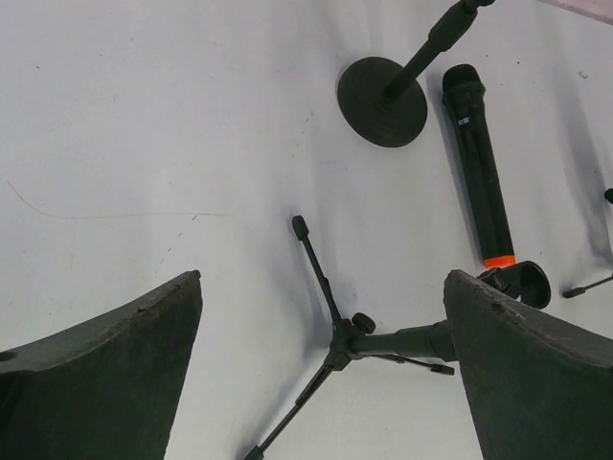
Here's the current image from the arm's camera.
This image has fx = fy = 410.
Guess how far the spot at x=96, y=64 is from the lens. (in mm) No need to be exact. It's 373mm away.
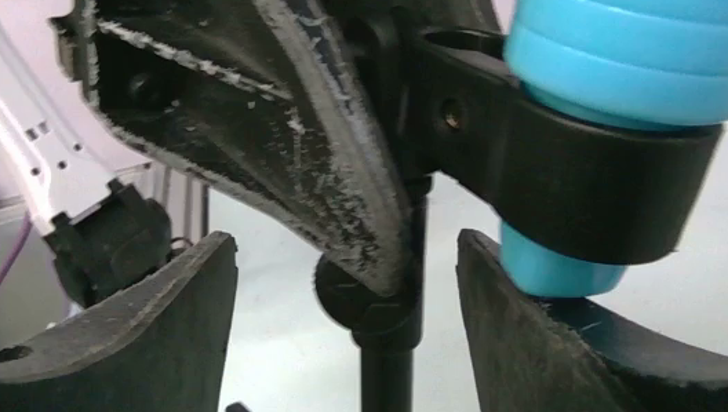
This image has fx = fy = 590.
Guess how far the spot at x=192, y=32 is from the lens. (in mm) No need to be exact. It's 116mm away.
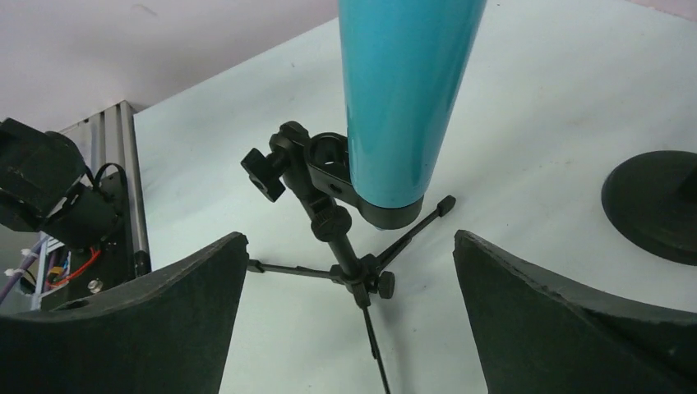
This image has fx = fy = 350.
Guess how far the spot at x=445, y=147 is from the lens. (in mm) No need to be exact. It's 396mm away.
